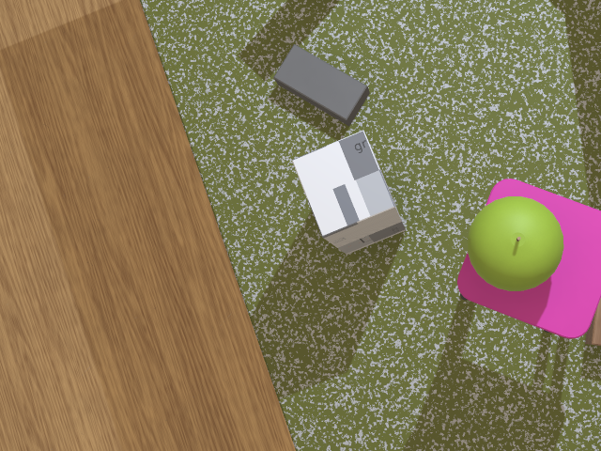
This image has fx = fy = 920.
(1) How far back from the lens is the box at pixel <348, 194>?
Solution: 78.2 cm.
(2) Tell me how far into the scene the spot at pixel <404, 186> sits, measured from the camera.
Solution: 96.4 cm.
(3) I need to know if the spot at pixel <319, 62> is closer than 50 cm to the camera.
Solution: No.
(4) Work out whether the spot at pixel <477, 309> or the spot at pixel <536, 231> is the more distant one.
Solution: The spot at pixel <477, 309>.
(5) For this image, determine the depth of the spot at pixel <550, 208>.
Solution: 73.9 cm.
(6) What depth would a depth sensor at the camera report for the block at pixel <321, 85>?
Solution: 95.8 cm.
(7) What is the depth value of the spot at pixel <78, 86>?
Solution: 175.6 cm.
